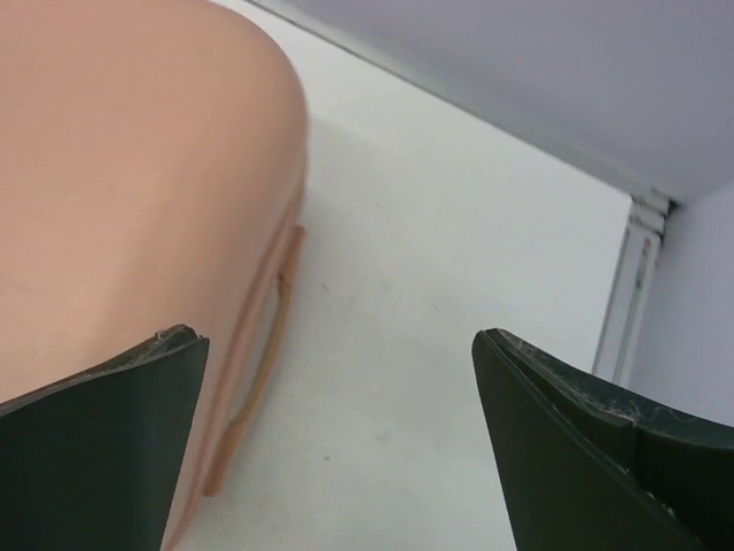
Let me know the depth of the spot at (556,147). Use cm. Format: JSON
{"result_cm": 60.9}
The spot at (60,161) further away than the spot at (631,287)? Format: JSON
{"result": false}
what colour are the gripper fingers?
dark grey / black
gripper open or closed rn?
open
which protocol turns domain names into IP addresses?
DNS
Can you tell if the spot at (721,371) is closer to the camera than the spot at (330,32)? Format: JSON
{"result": true}
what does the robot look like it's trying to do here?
probably reaching toward the rounded object
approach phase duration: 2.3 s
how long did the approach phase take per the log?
The approach phase took 2.3 s.
